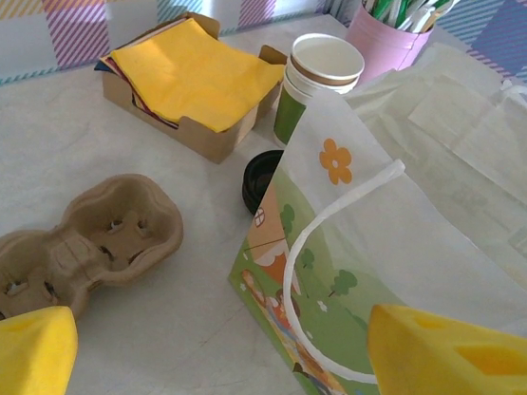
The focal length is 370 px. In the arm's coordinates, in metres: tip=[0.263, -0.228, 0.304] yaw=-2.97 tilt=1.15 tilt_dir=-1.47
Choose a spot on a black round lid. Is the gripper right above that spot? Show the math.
Black round lid: pixel (259, 179)
Where the gripper would land: below the picture
Gap right in the picture ~ 0.086 m
Gap up in the picture ~ 0.258 m
Picture right, in the arm's axes = (cos(yaw), sin(yaw)) = (cos(-2.97), sin(-2.97)) = (-0.985, -0.171)
Picture up, in the arm's axes = (-sin(yaw), cos(yaw)) = (0.171, -0.985)
Move = gap right * picture right + gap up * picture up = 0.086 * (-0.985, -0.171) + 0.258 * (0.171, -0.985) = (-0.041, -0.269) m
Target = tip + move = (0.263, -0.228) + (-0.041, -0.269) = (0.222, -0.497) m
Distance to move = sqrt((-0.041)**2 + (-0.269)**2) = 0.272 m
Lined up (within 0.02 m)? 0.272 >= 0.02, so no
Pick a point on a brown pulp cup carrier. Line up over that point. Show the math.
Brown pulp cup carrier: pixel (62, 251)
Where the gripper would land: below the picture
Gap right in the picture ~ -0.110 m
Gap up in the picture ~ 0.140 m
Picture right, in the arm's axes = (cos(yaw), sin(yaw)) = (cos(-2.97), sin(-2.97)) = (-0.985, -0.171)
Picture up, in the arm's axes = (-sin(yaw), cos(yaw)) = (0.171, -0.985)
Move = gap right * picture right + gap up * picture up = -0.110 * (-0.985, -0.171) + 0.140 * (0.171, -0.985) = (0.132, -0.119) m
Target = tip + move = (0.263, -0.228) + (0.132, -0.119) = (0.395, -0.347) m
Distance to move = sqrt(0.132**2 + (-0.119)**2) = 0.178 m
Lined up already (within 0.02 m)? 0.178 >= 0.02, so no
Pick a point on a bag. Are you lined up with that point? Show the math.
Bag: pixel (376, 241)
Where the gripper would land: below the picture
Gap right in the picture ~ 0.087 m
Gap up in the picture ~ 0.064 m
Picture right, in the arm's axes = (cos(yaw), sin(yaw)) = (cos(-2.97), sin(-2.97)) = (-0.985, -0.171)
Picture up, in the arm's axes = (-sin(yaw), cos(yaw)) = (0.171, -0.985)
Move = gap right * picture right + gap up * picture up = 0.087 * (-0.985, -0.171) + 0.064 * (0.171, -0.985) = (-0.075, -0.078) m
Target = tip + move = (0.263, -0.228) + (-0.075, -0.078) = (0.188, -0.306) m
Distance to move = sqrt((-0.075)**2 + (-0.078)**2) = 0.108 m
Lined up (within 0.02 m)? 0.108 >= 0.02, so no
